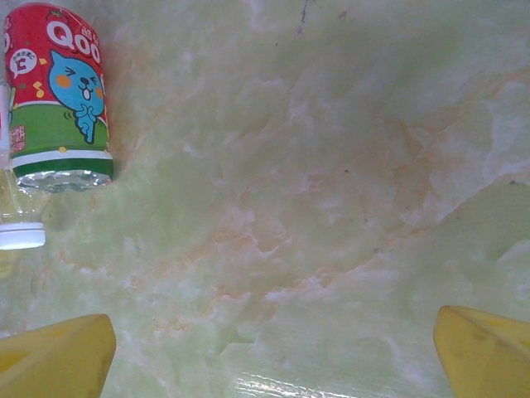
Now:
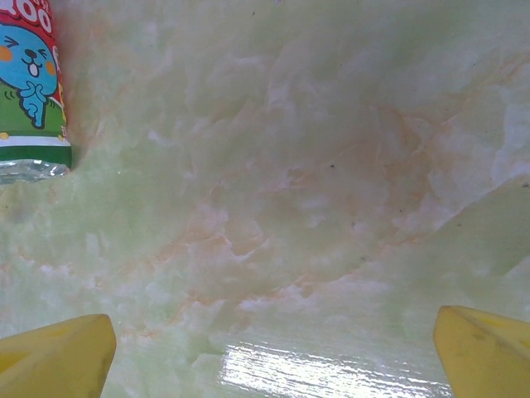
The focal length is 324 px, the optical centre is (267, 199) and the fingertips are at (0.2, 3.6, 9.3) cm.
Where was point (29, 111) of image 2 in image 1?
[82, 129]
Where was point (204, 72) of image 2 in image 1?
[233, 94]
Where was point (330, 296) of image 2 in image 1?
[347, 284]
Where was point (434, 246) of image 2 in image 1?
[436, 237]
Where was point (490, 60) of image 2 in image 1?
[478, 79]
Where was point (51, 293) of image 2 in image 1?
[90, 293]
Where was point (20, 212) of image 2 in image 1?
[62, 220]
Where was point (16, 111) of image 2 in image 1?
[72, 129]
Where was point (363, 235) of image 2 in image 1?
[375, 229]
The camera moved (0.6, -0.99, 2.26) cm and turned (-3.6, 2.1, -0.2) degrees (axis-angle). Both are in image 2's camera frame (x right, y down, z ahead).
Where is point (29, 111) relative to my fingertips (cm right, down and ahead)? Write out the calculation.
In image 1: (82, 129)
Lens distortion: small
Without the rotation = (82, 129) rotated by (3.6, -2.1, 0.2) degrees = (63, 105)
Parallax in x = 63 − 29 = 34 px
Pixels from centre = 63 − 267 = -204 px
Depth = (focal length × move right − pixels from centre × move ahead) / parallax = (324 × 0.6 − (-204) × 2.26) / 34 = (194.4 − (-461.04)) / 34 = 655.44 / 34 = 19.3 cm
Right of the camera ≈ -14.4 cm
Down from the camera ≈ -5.3 cm
Offset = (right, down, depth) − fingertips = (-14.4, -5.3, 19.3) − (0.2, 3.6, 9.3) = (-14.6, -8.9, 10.0) cm
Between the fingers? no
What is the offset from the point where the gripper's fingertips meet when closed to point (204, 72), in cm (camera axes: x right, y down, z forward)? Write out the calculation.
In image 1: (233, 94)
Lens distortion: small, but the parallax is too slight for a reliable depth
Estimated depth ≈ 17.1 cm
Right of the camera = (x − centre x) × depth / focal length = (204 − 267) × 17.1 / 324 = -3.3 cm
Down from the camera = (y − centre y) × depth / focal length = (72 − 199) × 17.1 / 324 = -6.7 cm
Offset = (right, down, depth) − fingertips = (-3.3, -6.7, 17.1) − (0.2, 3.6, 9.3) = (-3.5, -10.3, 7.8) cm
Between the fingers? no
